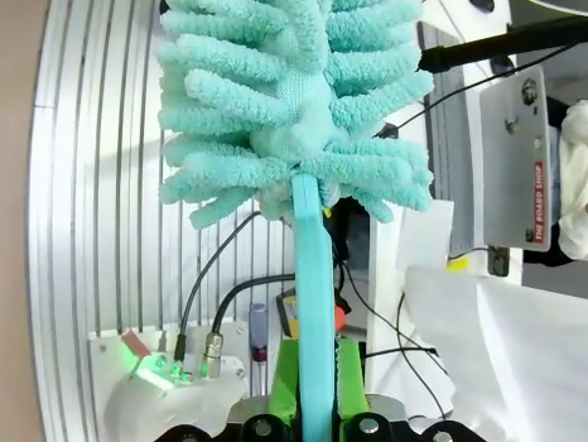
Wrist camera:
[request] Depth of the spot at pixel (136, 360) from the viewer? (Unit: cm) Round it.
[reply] 56 cm
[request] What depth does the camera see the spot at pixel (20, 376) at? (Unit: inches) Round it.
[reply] 14 in
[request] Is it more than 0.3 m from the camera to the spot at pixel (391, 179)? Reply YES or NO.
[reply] NO
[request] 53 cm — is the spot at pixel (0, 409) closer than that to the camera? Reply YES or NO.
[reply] YES
